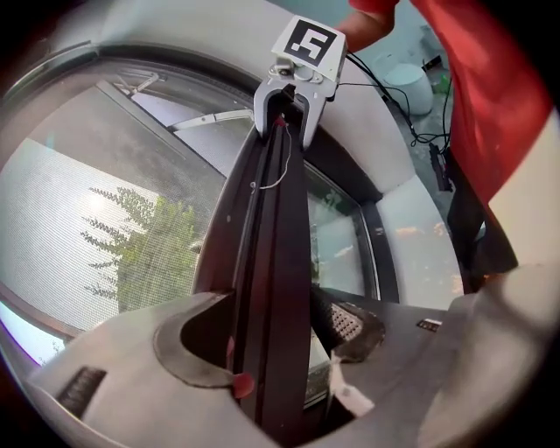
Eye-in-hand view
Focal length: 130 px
Checking pixel 170,129 against pixel 378,292, the one with less depth is pixel 170,129.
The range from the camera to pixel 331,213 is 78.1 cm.
Looking through the camera, pixel 332,199 is about 69.0 cm away.
